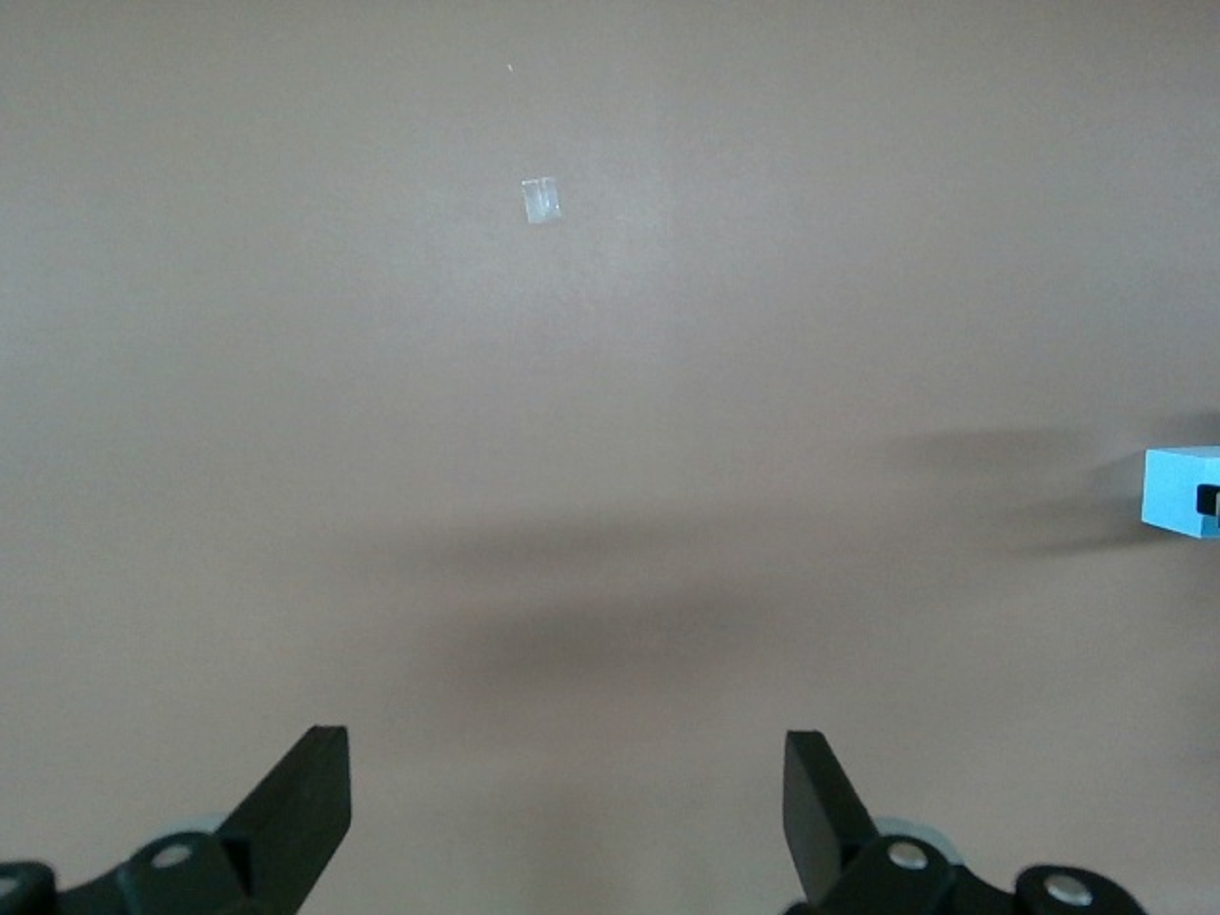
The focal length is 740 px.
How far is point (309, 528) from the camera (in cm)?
57.2
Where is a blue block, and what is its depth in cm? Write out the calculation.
Position in the image: (1175, 471)
Edge pixels: (1180, 448), (1180, 532)
Size in the image = 532 - 448 = 84 px
Actual size ≈ 6.4 cm
Distance = focal length · actual size / size in the image = 740 · 6.4 / 84 = 56.4 cm
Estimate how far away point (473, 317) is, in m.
0.55
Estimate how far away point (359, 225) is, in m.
0.54
